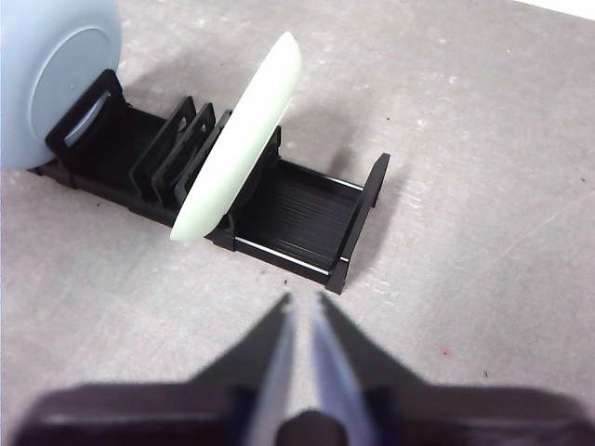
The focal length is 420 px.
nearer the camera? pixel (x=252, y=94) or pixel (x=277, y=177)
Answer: pixel (x=252, y=94)
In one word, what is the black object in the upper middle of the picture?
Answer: Rack
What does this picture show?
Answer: A black dish rack on a grey surface holds a pale green plate, with a light blue dish at its left end and a blurry gripper at the bottom of the view.
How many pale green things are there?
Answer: Just one
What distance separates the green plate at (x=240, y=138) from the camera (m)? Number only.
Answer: 0.270
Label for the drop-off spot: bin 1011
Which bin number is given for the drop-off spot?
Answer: Bin 1011
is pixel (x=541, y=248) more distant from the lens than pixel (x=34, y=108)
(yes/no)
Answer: yes
